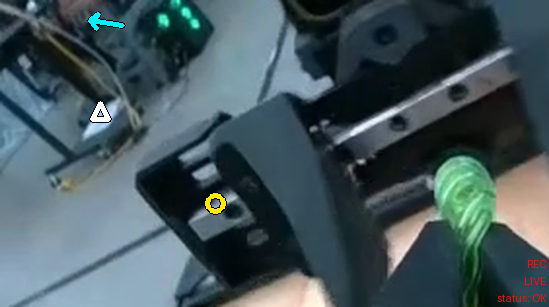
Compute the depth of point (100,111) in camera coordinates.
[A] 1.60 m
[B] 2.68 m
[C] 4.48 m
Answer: C
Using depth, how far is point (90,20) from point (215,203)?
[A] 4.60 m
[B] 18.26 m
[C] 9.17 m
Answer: A
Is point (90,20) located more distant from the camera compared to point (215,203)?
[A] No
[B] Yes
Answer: B
